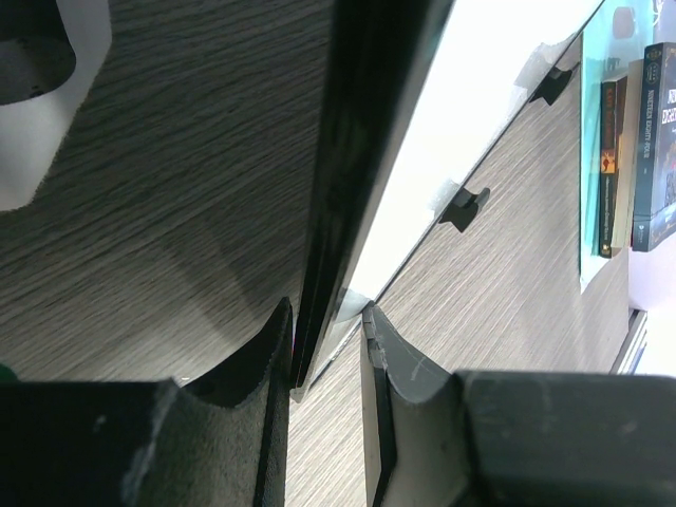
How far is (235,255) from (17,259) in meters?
0.07

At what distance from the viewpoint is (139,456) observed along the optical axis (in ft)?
0.11

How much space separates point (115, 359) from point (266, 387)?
8.8cm

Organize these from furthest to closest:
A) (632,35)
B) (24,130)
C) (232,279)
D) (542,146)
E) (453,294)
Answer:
(632,35) → (542,146) → (453,294) → (232,279) → (24,130)

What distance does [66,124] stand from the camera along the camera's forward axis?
3.19 inches

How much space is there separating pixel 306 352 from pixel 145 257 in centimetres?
6.6

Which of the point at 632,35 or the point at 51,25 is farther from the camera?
the point at 632,35

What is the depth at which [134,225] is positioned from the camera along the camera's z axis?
137 millimetres

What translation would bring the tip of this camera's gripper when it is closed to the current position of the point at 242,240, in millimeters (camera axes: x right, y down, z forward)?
(-35, -24, 17)

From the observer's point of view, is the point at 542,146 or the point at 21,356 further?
the point at 542,146

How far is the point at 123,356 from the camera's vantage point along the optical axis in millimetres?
141

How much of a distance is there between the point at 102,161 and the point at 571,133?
0.40 m

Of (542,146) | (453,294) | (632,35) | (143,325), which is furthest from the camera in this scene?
(632,35)

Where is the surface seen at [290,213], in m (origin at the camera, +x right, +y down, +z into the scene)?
(-0.021, -0.018, 0.180)

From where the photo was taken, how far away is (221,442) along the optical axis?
0.05 m

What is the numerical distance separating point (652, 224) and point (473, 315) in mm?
280

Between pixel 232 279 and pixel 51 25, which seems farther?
pixel 232 279

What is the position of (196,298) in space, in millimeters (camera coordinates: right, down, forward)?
(-53, 16, 156)

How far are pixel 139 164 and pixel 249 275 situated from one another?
5.9cm

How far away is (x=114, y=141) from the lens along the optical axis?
0.13 metres

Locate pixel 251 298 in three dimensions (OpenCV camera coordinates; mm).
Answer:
(-36, 18, 172)

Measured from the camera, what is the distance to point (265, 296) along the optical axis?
0.581ft

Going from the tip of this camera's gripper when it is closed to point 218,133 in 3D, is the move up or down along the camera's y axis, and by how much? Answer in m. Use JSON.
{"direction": "up", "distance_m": 0.063}

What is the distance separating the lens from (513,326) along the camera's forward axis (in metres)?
0.35

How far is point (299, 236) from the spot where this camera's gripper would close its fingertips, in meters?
0.05

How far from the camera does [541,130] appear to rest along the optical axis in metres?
0.34

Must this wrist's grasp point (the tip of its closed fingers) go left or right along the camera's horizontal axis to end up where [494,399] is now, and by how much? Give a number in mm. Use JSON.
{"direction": "right", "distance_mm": 17}
